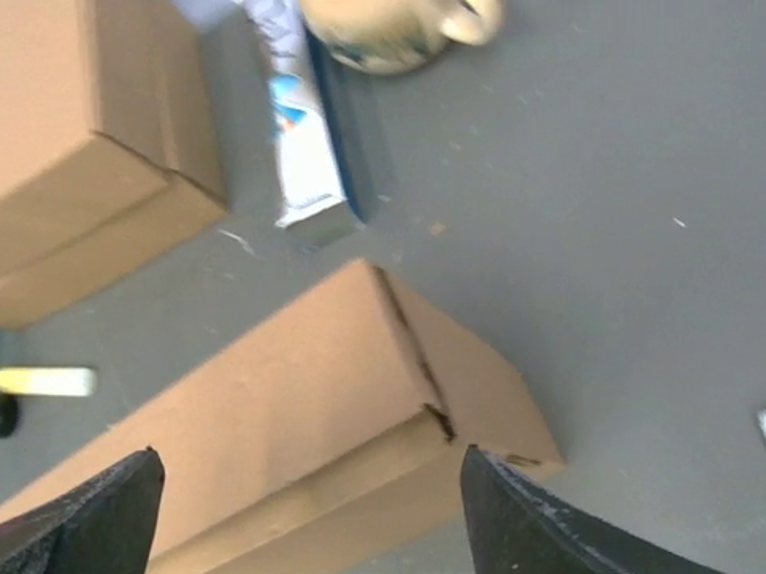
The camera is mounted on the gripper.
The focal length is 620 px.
the mug camera depth:
35.6 centimeters
remaining TCP advance to the box at (x=46, y=143):
28.6 centimeters
gripper lateral delta to the box at (x=46, y=143):
left 17.3 centimeters
the mug left-right offset from the jaws:
right 3.6 centimeters
